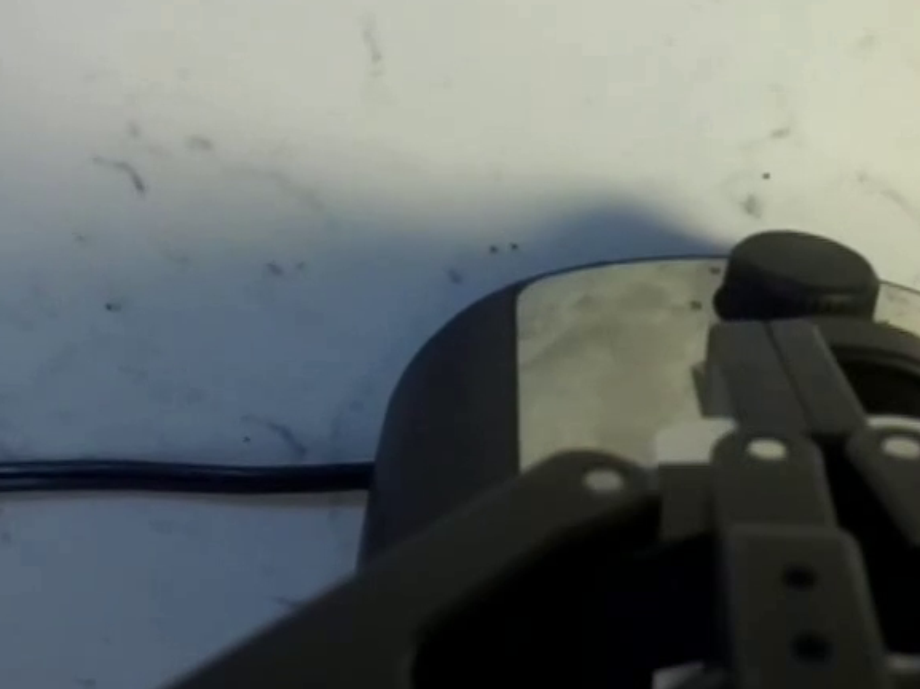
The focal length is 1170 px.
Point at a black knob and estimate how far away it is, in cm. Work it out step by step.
Pixel: (801, 276)
Edge pixels: (723, 275), (876, 275)
Span in the image = 876 - 723 = 153 px
Actual span ~ 2.6 cm
Distance = focal length * actual span / span in the image = 1170 * 2.6 / 153 = 19.9 cm
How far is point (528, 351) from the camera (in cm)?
20.5
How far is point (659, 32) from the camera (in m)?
0.228
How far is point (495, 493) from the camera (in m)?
0.120
